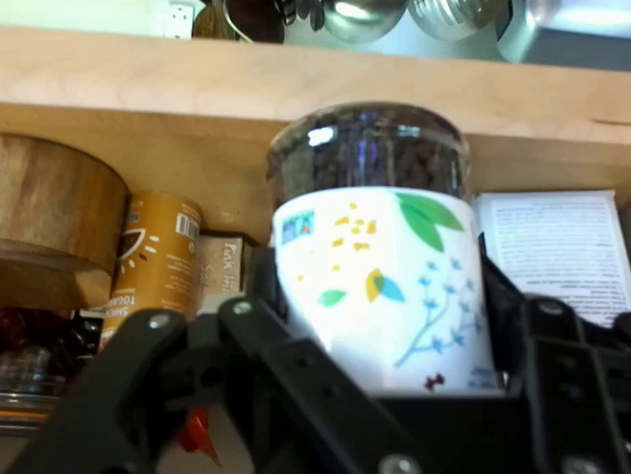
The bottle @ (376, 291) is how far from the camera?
124 mm.
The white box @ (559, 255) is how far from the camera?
283 mm.
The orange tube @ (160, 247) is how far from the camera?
294 mm.
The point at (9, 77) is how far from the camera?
220 mm.
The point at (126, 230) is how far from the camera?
296 mm.
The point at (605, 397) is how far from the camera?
91 mm.
